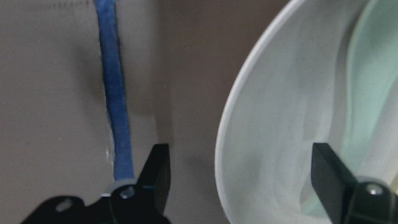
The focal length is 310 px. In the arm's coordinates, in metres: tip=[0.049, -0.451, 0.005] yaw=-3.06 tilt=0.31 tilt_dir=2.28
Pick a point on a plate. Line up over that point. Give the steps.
Plate: at (280, 141)
Spot straight below the gripper: (238, 148)
Offset right in the image ≈ 0.024 m
Offset up in the image ≈ 0.000 m
Image right, in the arm's axes = (cos(yaw), sin(yaw)) = (cos(-3.06), sin(-3.06)) = (-0.997, -0.082)
Image up, in the arm's axes = (-sin(yaw), cos(yaw)) = (0.082, -0.997)
Move = offset right · image right + offset up · image up = 0.024 · (-0.997, -0.082) + 0.000 · (0.082, -0.997) = (-0.024, -0.002) m
New position = tip + move = (0.049, -0.451) + (-0.024, -0.002) = (0.025, -0.453) m
Length of the move = √((-0.024)² + (-0.002)²) = 0.024 m
Lined up to begin with (within 0.02 m)? 0.024 ≥ 0.02, so no
